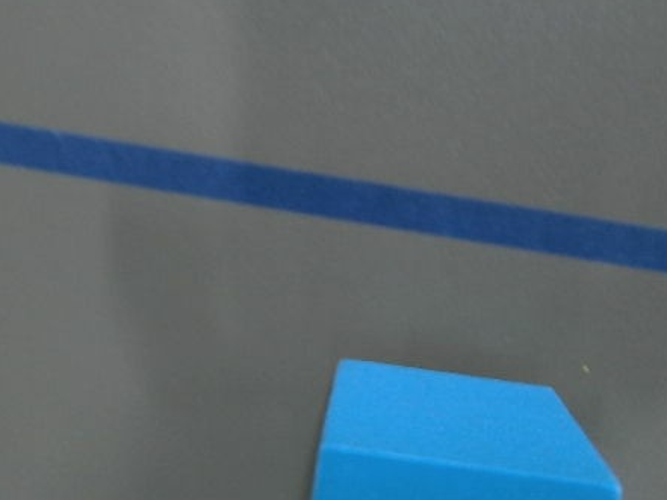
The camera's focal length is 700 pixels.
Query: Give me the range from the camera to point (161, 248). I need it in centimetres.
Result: Approximately 19.7 centimetres.
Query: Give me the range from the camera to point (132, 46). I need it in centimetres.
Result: Approximately 19.2 centimetres.
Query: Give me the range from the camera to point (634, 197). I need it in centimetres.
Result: Approximately 18.1 centimetres.
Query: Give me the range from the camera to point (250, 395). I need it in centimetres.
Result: Approximately 19.9 centimetres.
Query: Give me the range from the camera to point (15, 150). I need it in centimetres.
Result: Approximately 19.7 centimetres.
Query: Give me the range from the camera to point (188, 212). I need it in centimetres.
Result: Approximately 19.5 centimetres.
